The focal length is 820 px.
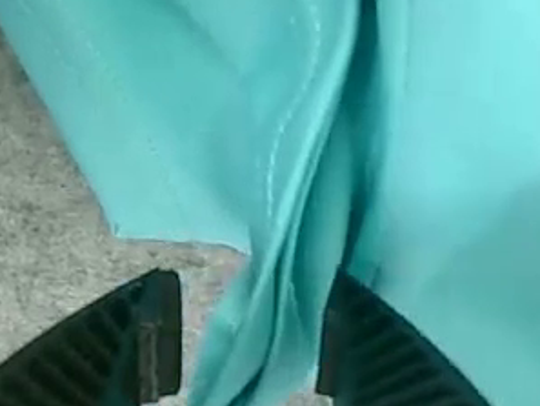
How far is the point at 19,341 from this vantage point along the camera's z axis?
0.699 ft

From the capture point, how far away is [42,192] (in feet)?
0.594

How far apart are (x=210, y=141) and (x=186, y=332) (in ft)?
0.226

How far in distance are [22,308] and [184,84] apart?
0.088 m

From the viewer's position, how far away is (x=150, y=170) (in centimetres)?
15.8

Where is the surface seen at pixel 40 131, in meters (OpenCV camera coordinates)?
(-0.048, -0.015, 0.171)

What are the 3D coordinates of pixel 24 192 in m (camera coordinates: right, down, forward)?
(-0.055, -0.002, 0.182)

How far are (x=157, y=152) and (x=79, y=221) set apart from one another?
0.040 meters

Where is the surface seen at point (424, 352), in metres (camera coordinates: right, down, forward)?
(0.021, 0.020, 0.114)

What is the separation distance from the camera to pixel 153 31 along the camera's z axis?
0.474ft

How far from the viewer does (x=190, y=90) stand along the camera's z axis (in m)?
0.148

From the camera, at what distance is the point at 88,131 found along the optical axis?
0.522 feet

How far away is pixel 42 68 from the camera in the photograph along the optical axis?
152 mm

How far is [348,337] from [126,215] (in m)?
0.070

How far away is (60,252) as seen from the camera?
0.192 metres

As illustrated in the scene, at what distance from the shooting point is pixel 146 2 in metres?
0.142
